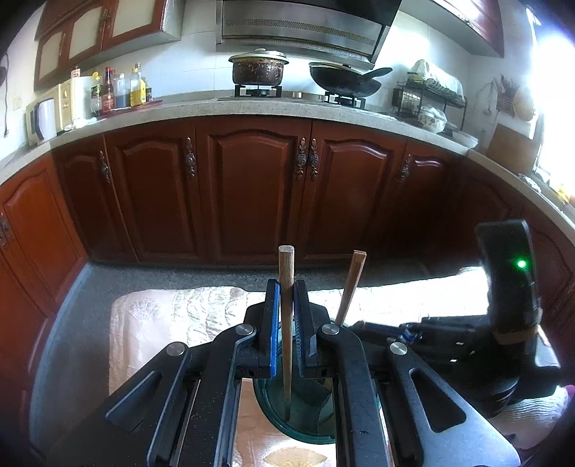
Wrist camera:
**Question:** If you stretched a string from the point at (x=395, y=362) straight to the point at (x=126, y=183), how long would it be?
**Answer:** approx. 99.0 cm

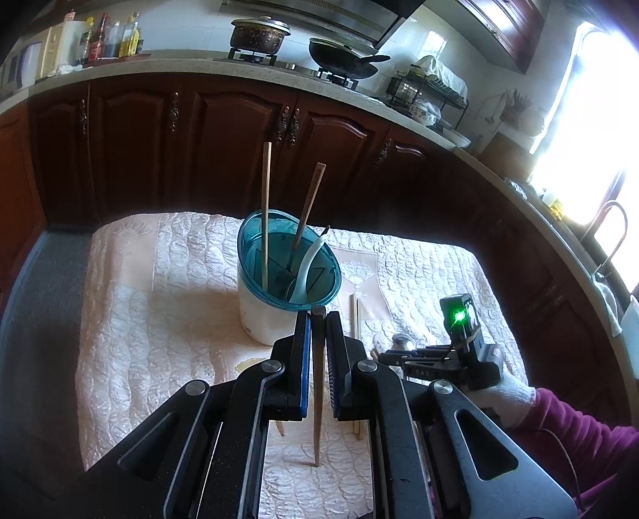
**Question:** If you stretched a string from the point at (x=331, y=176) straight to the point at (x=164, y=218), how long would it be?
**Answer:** approx. 80.8 cm

